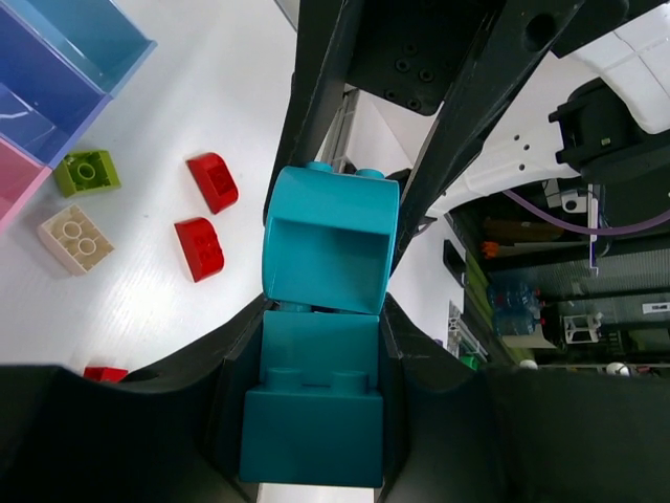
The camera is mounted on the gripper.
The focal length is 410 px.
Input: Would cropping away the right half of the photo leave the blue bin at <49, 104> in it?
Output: Yes.
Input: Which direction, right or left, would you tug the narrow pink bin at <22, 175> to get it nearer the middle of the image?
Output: Right.
